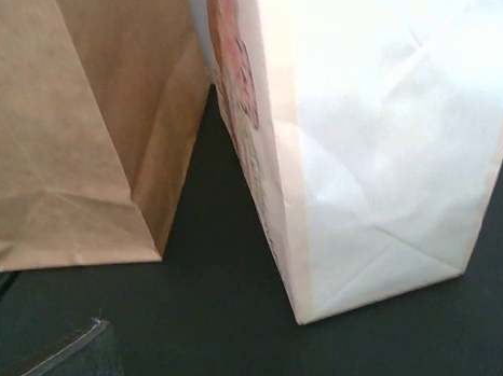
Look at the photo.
please estimate depth for the plain tan bag at (84, 75)
7.9in.

aligned with the white bag at (372, 64) within 1in? (Y/N)
N.

How far must I translate sideways so my jaws align with the plain tan bag at (84, 75)?
4.3in left.

I'm the arm. In my wrist camera, how far is the plain tan bag at (84, 75) above or below where I'm pointing?
1.6in up.

